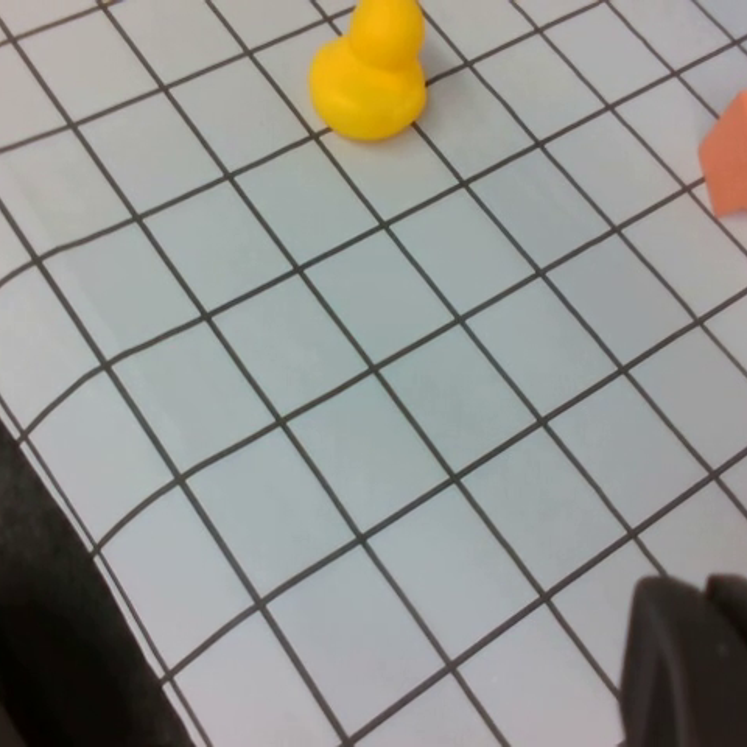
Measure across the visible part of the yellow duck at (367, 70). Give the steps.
True span ≈ 4.4 cm
Opposite edges: (310, 70), (422, 70)
Apparent span = 422 - 310 = 112 px
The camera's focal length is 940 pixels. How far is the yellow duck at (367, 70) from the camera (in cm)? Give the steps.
Depth = focal length * true span / apparent span = 940 * 4.4 / 112 = 36.9 cm
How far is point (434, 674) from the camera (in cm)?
29.2
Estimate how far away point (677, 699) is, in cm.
8.6
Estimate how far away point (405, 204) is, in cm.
36.7
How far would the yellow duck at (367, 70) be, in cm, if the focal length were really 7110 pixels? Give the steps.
Depth = focal length * true span / apparent span = 7110 * 4.4 / 112 = 279.3 cm
